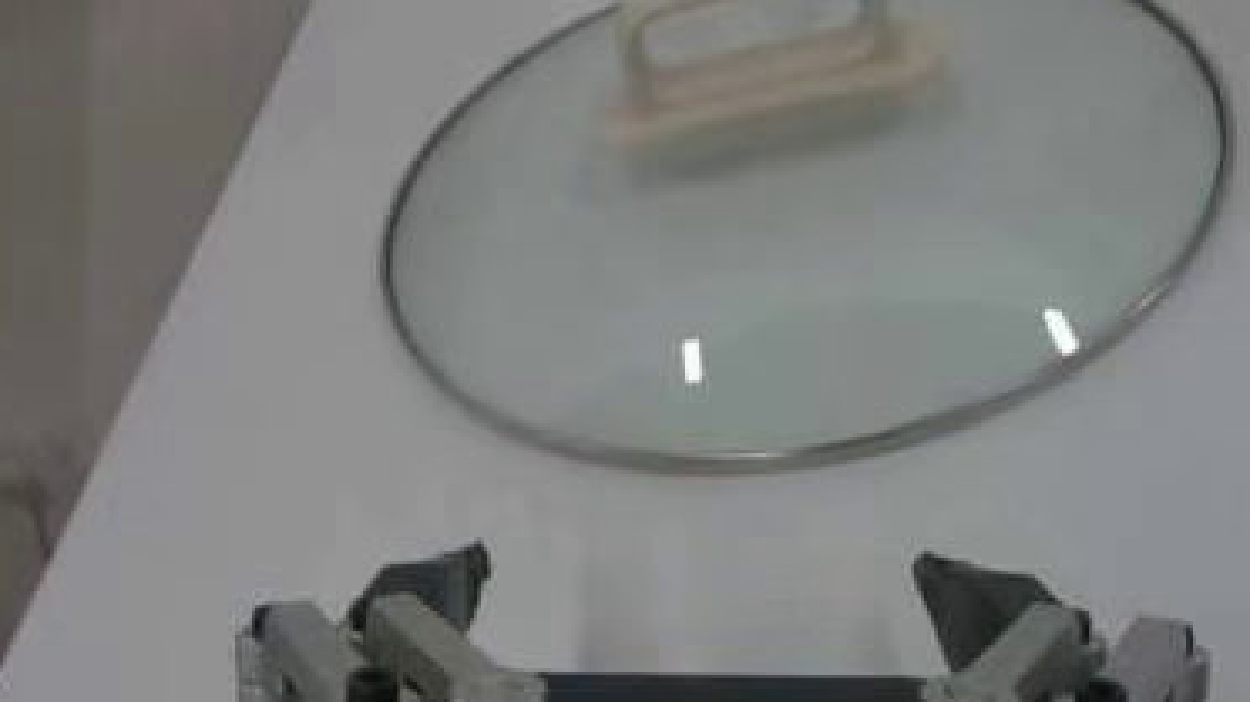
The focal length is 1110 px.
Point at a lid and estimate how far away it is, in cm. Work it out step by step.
Location: (811, 216)
Edge pixels: (389, 311), (1224, 102)
Size in pixels = sqrt((1224 - 389)**2 + (311 - 102)**2) = 861 px
Real size ~ 27.3 cm
Distance = focal length * real size / size in pixels = 1110 * 27.3 / 861 = 35.2 cm
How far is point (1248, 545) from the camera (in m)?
0.236
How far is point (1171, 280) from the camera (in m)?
0.293
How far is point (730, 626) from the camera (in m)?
0.257
